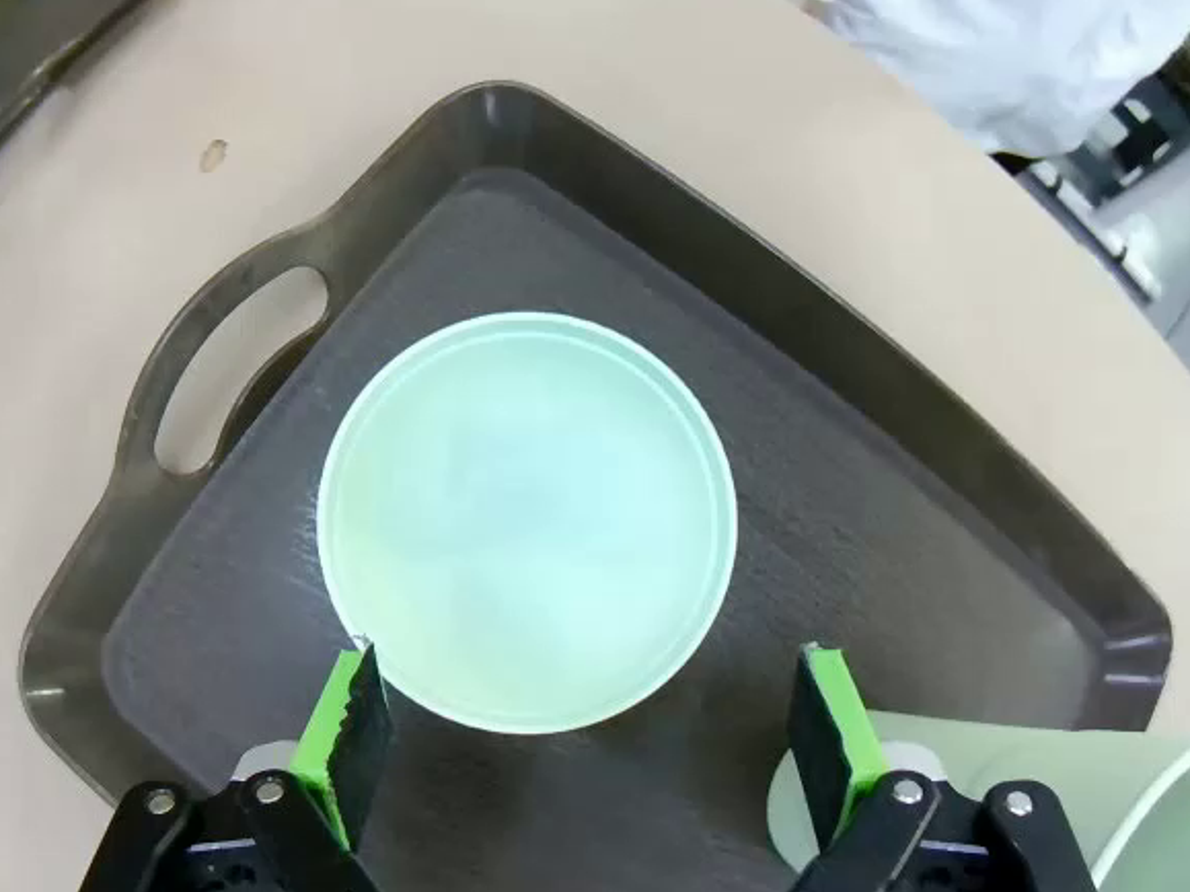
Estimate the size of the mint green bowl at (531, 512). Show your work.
Physical size ≈ 11.3 cm
Edge pixels: (526, 313), (526, 732)
Size in pixels = 732 − 313 = 419 px
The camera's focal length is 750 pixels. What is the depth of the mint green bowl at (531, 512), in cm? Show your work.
Distance from the camera = focal length × physical size ÷ size in pixels = 750 × 11.3 ÷ 419 = 20.2 cm
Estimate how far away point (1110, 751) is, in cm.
11.6
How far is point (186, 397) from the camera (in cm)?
23.7
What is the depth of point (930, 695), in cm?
25.6
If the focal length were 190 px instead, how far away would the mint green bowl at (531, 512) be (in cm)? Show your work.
Distance from the camera = focal length × physical size ÷ size in pixels = 190 × 11.3 ÷ 419 = 5.1 cm
